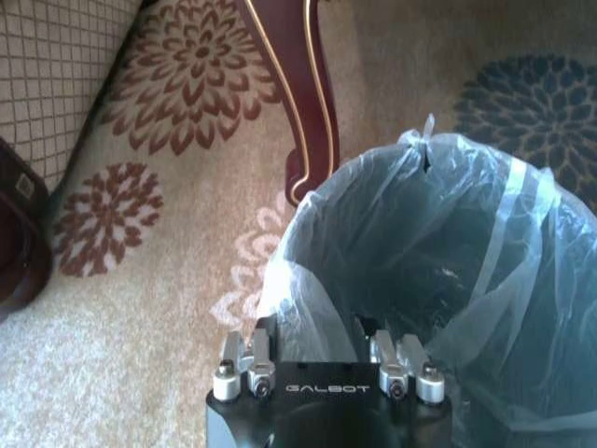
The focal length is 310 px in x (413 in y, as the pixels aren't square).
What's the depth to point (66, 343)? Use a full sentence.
The estimated depth of point (66, 343) from the camera is 0.554 m.
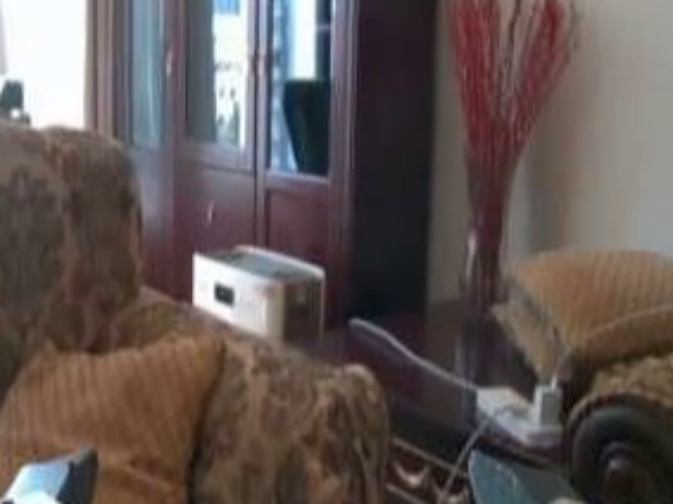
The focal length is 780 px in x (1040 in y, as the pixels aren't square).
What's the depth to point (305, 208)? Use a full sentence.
The estimated depth of point (305, 208) from the camera is 2.740 m.
